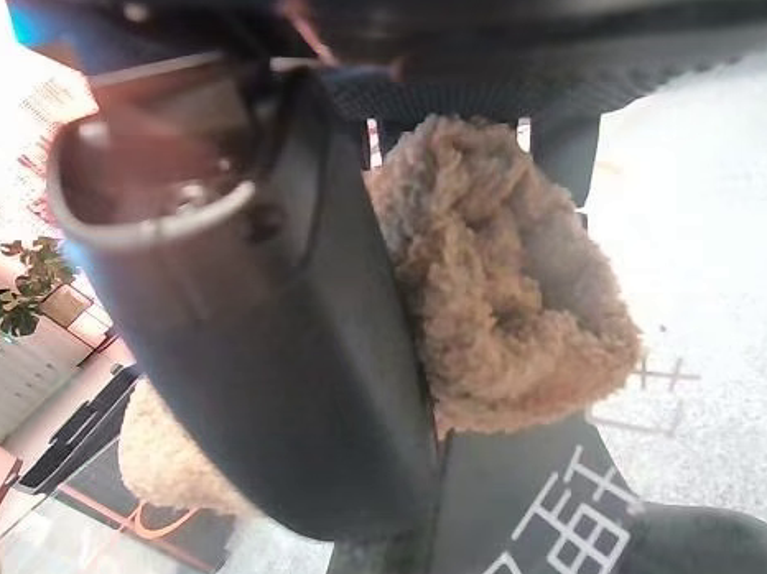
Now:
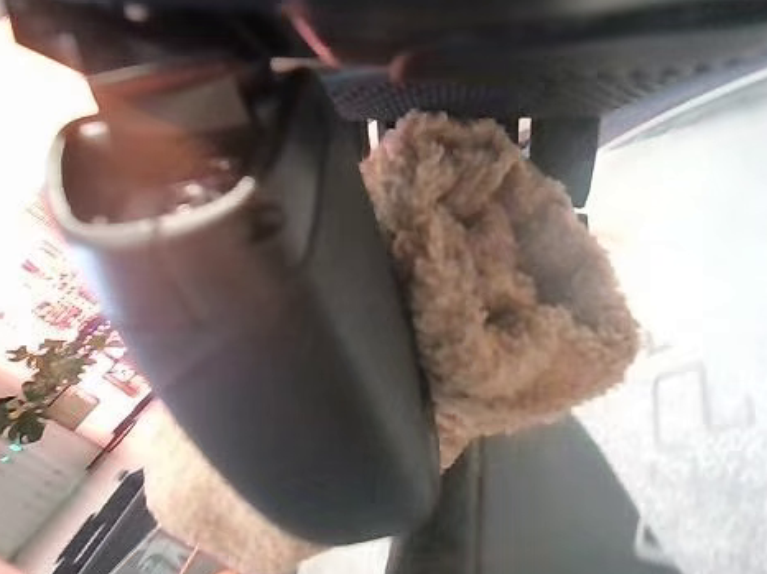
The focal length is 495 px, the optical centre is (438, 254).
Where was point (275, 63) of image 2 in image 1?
on the gripper
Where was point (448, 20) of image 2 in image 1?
on the gripper
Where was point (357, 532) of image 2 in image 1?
on the gripper
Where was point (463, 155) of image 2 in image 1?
moved
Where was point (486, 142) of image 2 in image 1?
moved
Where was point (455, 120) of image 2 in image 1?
moved
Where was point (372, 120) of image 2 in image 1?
moved
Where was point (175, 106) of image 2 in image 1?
on the gripper
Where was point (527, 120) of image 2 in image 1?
on the gripper
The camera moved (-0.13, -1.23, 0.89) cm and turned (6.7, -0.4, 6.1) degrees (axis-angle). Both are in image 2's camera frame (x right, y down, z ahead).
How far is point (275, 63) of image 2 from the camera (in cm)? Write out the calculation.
In image 1: it moves with the camera, so can't triangulate
Estimated depth ≈ 5.8 cm
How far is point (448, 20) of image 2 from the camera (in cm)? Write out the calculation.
In image 1: it moves with the camera, so can't triangulate
Estimated depth ≈ 5.3 cm
